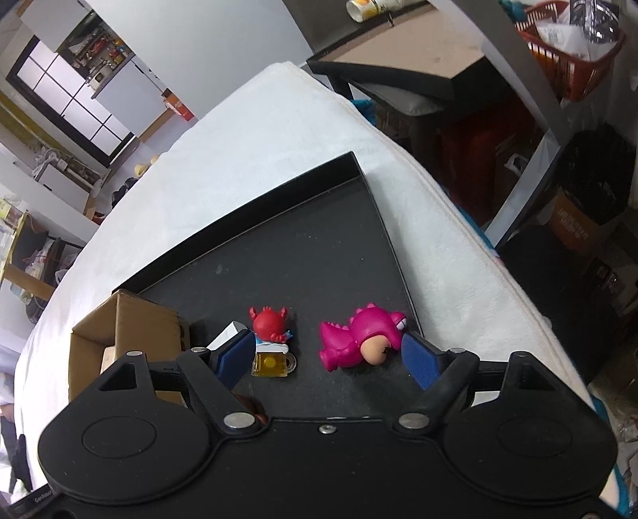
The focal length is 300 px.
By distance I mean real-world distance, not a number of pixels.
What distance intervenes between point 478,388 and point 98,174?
145.65 inches

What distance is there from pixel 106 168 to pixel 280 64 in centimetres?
324.1

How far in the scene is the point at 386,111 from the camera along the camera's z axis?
37.2cm

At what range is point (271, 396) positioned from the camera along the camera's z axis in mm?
229

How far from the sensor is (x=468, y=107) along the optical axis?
0.30 m

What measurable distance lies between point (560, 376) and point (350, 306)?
17.0 cm

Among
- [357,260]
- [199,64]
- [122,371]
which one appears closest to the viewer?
[122,371]

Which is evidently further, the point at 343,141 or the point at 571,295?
the point at 571,295

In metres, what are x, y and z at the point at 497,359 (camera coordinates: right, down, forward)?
(0.112, 0.062, 0.166)

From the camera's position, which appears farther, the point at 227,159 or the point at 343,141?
the point at 227,159

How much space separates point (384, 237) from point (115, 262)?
1.734 ft

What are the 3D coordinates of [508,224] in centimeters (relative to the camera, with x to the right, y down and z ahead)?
(33.8, -7.6, 47.5)

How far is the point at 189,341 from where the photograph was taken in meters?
0.29

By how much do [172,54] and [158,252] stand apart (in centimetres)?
129.8

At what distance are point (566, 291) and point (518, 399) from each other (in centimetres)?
45.7

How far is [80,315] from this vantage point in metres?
0.49

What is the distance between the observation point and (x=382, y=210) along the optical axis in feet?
0.83

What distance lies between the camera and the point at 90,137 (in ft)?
7.36

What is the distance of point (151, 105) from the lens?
2027mm

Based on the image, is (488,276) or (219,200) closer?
(488,276)

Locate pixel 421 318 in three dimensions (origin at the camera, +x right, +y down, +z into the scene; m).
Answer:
(0.066, 0.038, 0.199)

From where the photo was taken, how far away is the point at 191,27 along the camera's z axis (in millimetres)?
965

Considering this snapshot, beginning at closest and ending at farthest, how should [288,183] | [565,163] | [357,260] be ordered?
[357,260]
[288,183]
[565,163]
